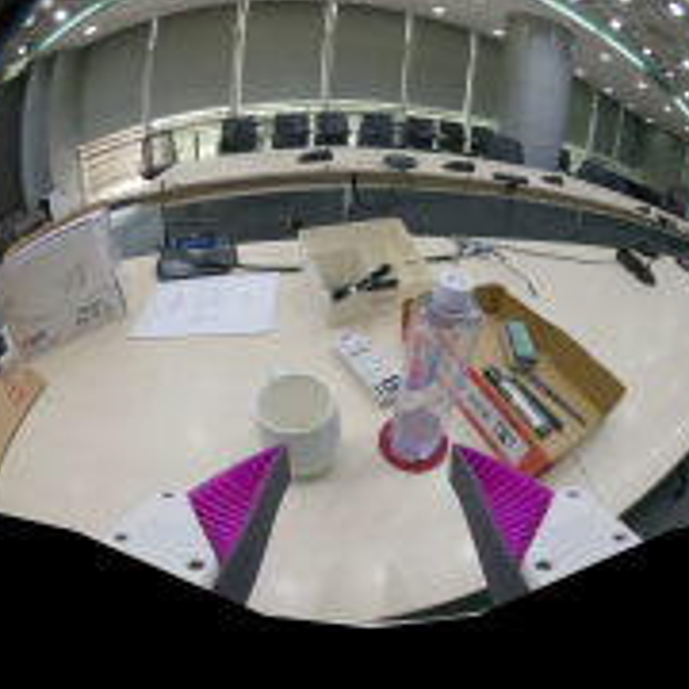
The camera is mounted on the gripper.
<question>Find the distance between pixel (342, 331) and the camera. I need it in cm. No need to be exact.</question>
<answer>58 centimeters</answer>
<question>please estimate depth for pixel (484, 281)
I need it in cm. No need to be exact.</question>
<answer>74 centimeters</answer>
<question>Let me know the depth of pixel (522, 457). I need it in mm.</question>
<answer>346 millimeters</answer>
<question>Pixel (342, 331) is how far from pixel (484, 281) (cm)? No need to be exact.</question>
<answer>39 centimeters</answer>
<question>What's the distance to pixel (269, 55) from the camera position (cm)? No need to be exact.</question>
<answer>344 centimeters</answer>
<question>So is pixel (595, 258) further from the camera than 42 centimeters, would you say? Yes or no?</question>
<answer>yes</answer>
